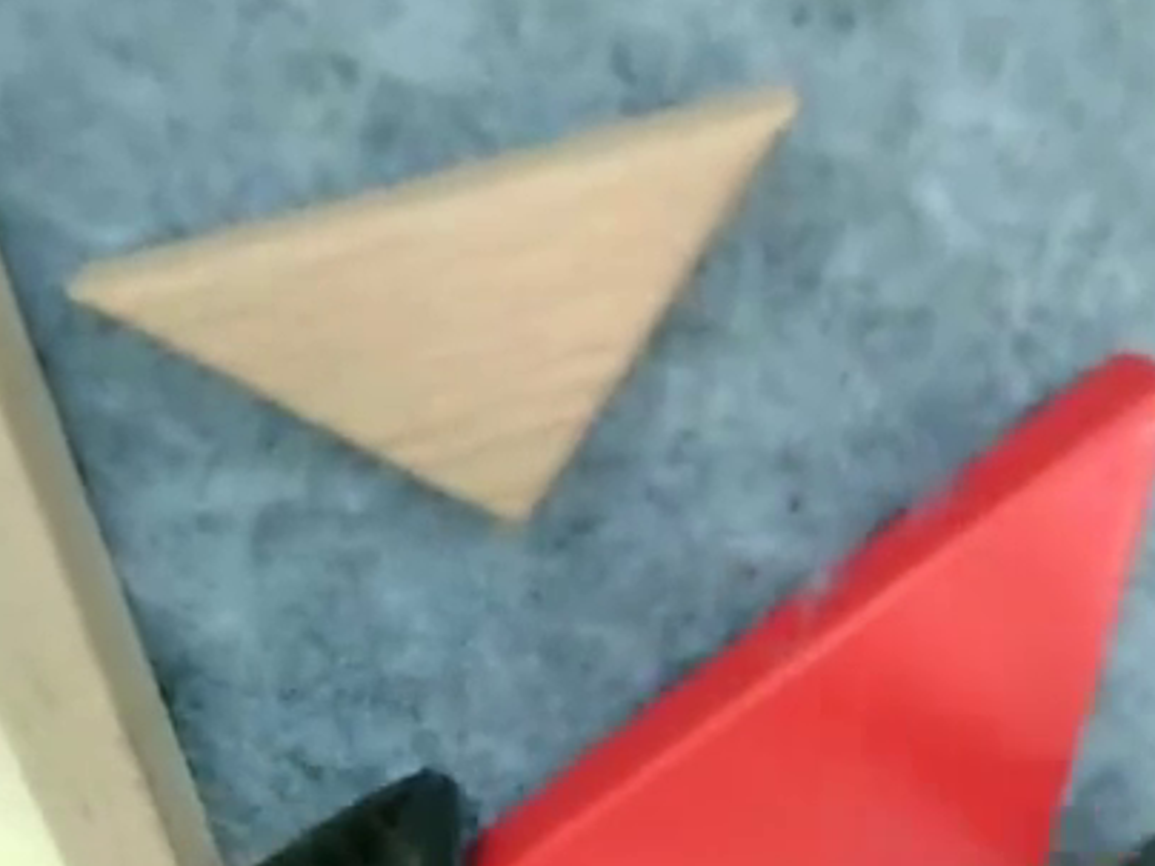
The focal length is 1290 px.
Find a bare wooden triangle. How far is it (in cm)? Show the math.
Position in the image: (458, 321)
Edge pixels: (428, 178), (519, 520)
Size in pixels = √((519 − 428)² + (520 − 178)²) = 354 px
Real size ≈ 2.4 cm
Distance from the camera = focal length × real size ÷ size in pixels = 1290 × 2.4 ÷ 354 = 8.7 cm
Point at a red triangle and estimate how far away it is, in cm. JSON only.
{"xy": [844, 838], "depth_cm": 10.6}
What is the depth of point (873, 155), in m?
0.087
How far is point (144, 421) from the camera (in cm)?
9.7
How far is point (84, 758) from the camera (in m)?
0.101
